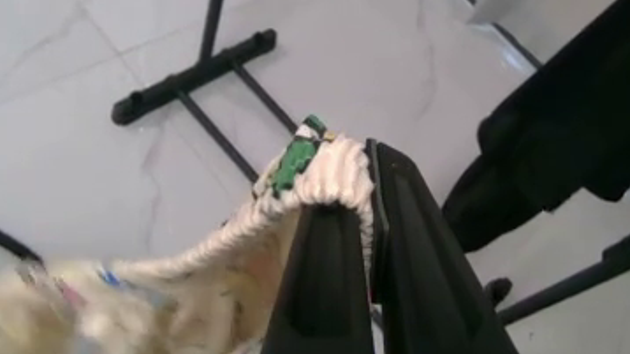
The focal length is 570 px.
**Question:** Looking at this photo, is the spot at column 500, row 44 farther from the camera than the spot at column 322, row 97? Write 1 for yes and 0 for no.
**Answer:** 1

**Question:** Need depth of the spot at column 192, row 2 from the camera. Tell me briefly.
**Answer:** Approximately 4.1 ft.

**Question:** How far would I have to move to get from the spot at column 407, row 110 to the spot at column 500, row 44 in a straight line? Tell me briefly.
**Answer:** ~1.2 ft

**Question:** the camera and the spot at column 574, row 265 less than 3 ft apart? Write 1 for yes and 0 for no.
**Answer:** 0

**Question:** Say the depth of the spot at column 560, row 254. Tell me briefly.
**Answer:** About 4.0 ft.

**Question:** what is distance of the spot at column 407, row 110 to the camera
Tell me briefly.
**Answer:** It's about 4.3 ft away.

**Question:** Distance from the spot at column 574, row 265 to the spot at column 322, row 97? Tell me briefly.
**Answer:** Somewhere around 2.1 ft.

